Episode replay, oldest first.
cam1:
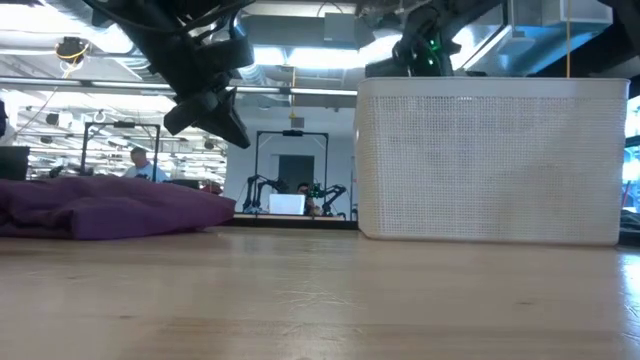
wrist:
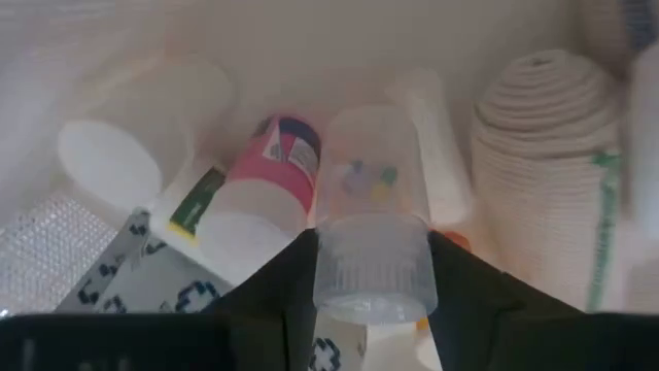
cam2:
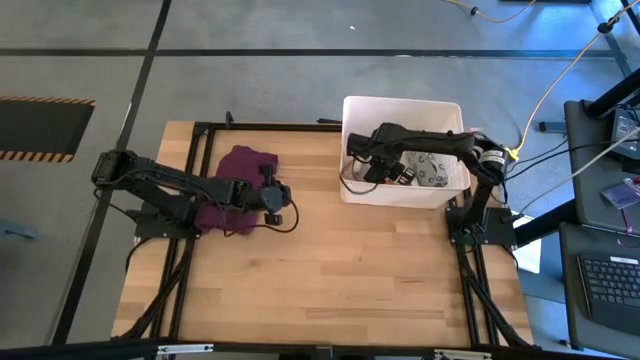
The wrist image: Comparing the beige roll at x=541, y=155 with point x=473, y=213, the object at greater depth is point x=473, y=213.
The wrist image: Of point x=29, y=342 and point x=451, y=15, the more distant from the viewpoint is point x=451, y=15.
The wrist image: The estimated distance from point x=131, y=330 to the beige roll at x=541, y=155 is 14 centimeters.
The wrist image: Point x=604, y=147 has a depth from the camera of 12 centimeters.
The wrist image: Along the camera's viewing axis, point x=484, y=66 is 15 centimeters out.
